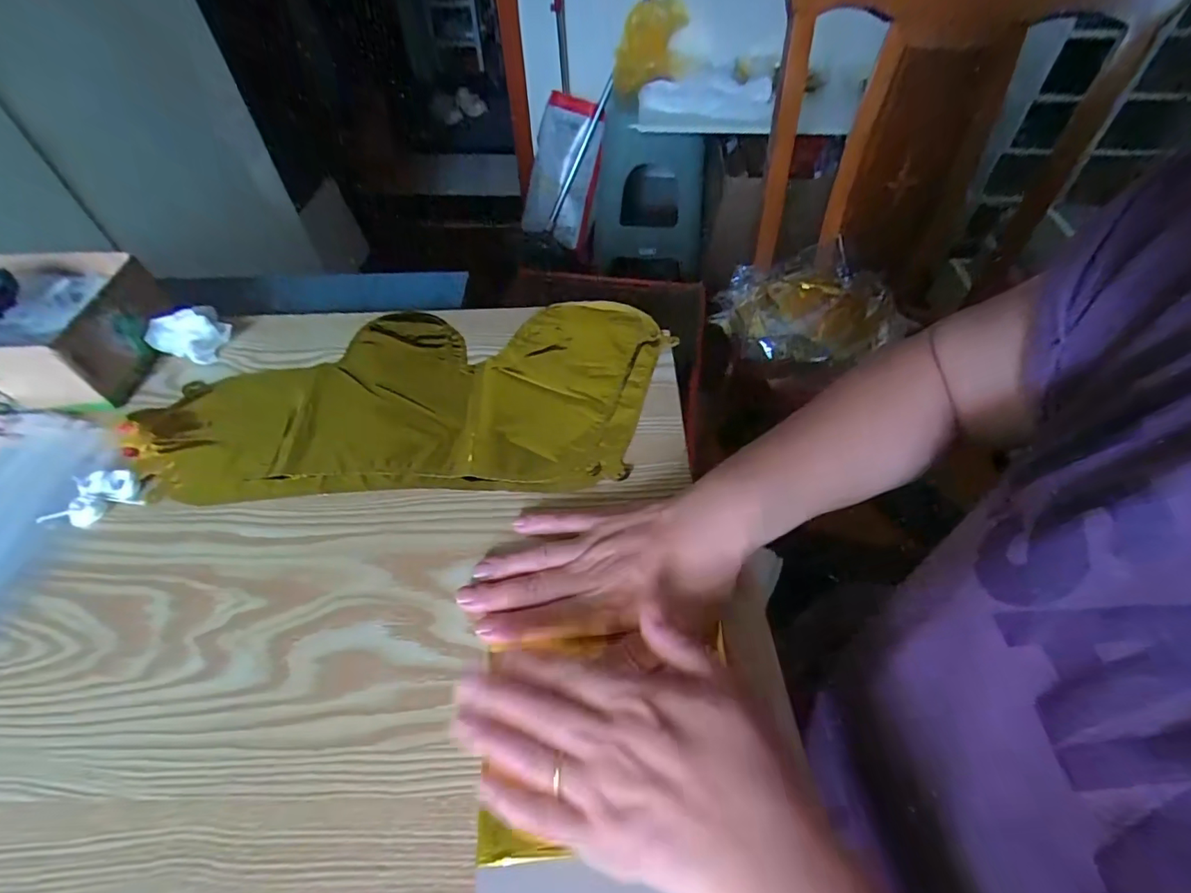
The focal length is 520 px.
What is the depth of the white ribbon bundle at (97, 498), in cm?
37.2
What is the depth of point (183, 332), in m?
0.457
